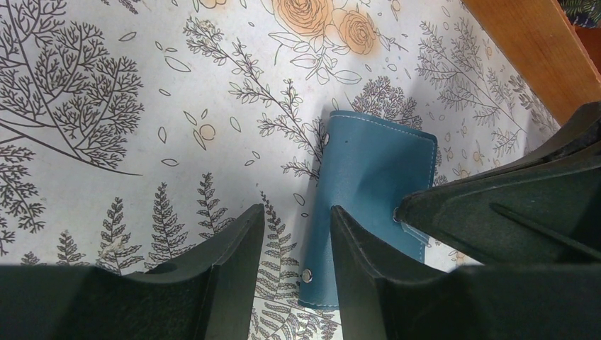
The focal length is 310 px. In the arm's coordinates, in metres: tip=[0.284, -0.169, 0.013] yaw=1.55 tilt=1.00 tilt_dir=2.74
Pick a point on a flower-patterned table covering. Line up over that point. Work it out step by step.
Flower-patterned table covering: pixel (169, 95)
Spot straight below the gripper: (285, 209)
Gap right in the picture ~ -0.058 m
Gap up in the picture ~ 0.052 m
Picture right, in the arm's axes = (cos(yaw), sin(yaw)) = (cos(1.55), sin(1.55)) = (0.021, 1.000)
Picture up, in the arm's axes = (-sin(yaw), cos(yaw)) = (-1.000, 0.021)
Move = gap right * picture right + gap up * picture up = -0.058 * (0.021, 1.000) + 0.052 * (-1.000, 0.021) = (-0.053, -0.057) m
New position = tip + move = (0.284, -0.169) + (-0.053, -0.057) = (0.231, -0.226) m
Length of the move = sqrt((-0.053)**2 + (-0.057)**2) = 0.078 m
Lined up already (within 0.02 m)? 0.078 >= 0.02, so no
